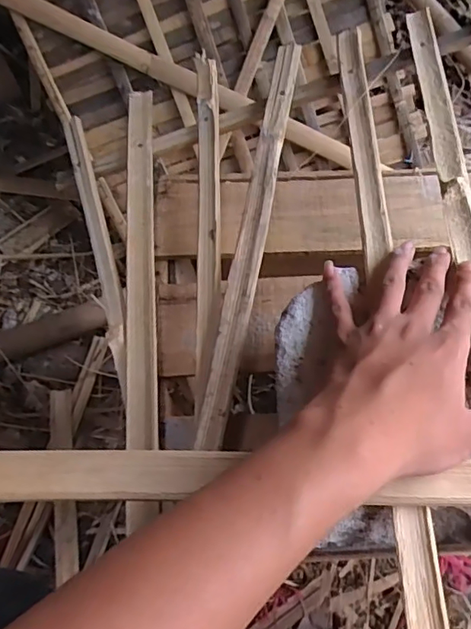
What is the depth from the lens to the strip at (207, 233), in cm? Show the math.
Opposite edges: (202, 55), (200, 411)
Actual size parallel to the image plane ≈ 32.4 cm
Size in pixels = √((202 − 200)² + (411 − 55)²) = 356 px
Focal length ≈ 520 px
Distance from the camera = focal length × actual size ÷ size in pixels = 520 × 32.4 ÷ 356 = 47.3 cm
